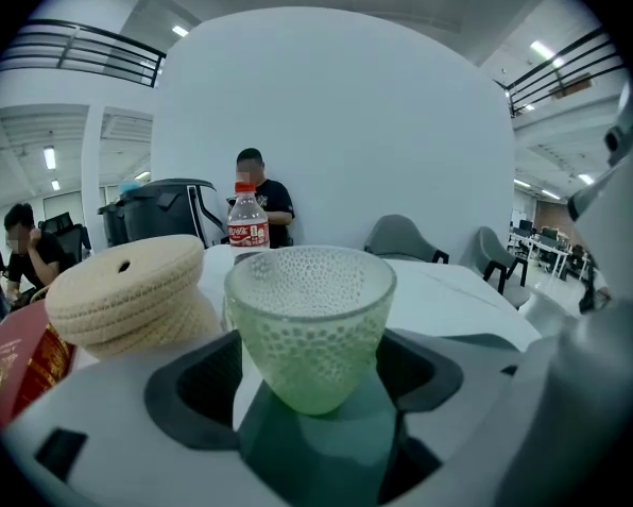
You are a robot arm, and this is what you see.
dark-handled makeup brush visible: No.
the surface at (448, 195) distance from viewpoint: 92 centimeters.
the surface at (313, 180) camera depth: 110 centimeters.
